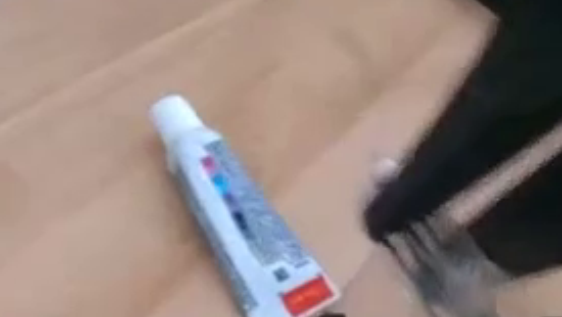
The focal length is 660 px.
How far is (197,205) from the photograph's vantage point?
0.845 feet

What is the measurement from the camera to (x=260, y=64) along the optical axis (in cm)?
33.7

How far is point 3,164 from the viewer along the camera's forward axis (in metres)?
0.255

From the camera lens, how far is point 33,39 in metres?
0.299

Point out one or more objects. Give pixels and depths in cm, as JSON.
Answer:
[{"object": "white mini toothpaste tube", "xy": [238, 217], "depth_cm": 25.4}]

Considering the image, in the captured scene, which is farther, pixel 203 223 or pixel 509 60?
pixel 203 223

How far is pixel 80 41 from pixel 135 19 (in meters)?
0.031

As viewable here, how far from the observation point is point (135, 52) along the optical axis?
1.029 feet

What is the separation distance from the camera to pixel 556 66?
0.385 ft

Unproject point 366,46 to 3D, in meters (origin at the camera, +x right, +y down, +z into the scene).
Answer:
(0.049, -0.063, 0.378)

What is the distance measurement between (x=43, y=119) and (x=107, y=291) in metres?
0.078

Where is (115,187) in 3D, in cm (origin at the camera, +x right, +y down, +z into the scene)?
(-6.1, 1.2, 26.3)

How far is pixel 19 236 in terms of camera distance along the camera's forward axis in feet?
0.781

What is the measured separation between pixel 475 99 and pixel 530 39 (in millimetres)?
15

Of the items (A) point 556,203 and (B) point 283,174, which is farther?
(B) point 283,174

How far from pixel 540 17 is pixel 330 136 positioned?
198 millimetres

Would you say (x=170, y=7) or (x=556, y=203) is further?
(x=170, y=7)

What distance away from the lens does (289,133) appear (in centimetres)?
31.2
